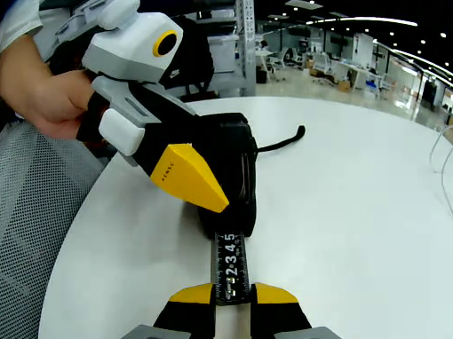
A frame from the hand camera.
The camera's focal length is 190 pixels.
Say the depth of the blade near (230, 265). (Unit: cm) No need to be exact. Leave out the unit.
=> 12
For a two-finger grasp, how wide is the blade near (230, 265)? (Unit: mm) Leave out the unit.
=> 23
